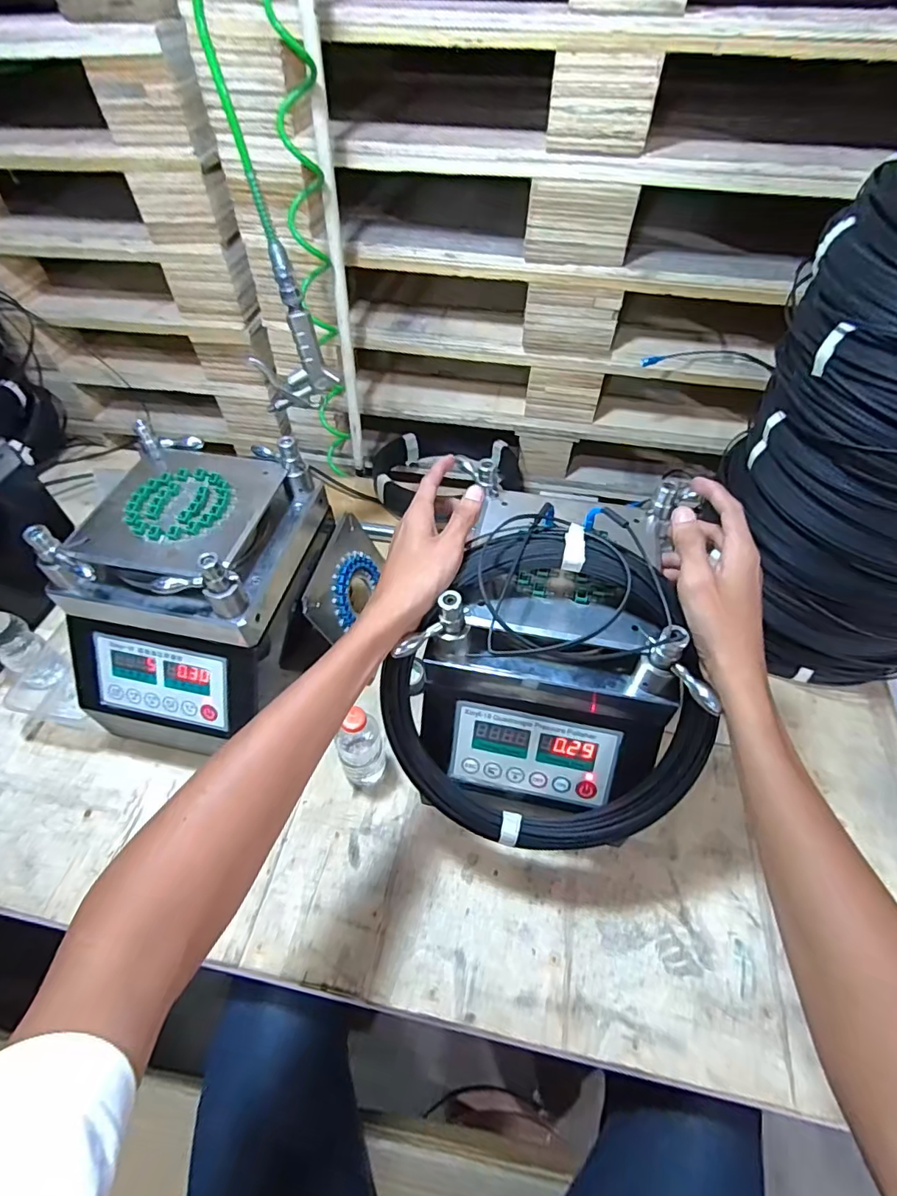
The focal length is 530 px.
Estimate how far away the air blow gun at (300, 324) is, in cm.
59.8
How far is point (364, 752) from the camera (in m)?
0.57
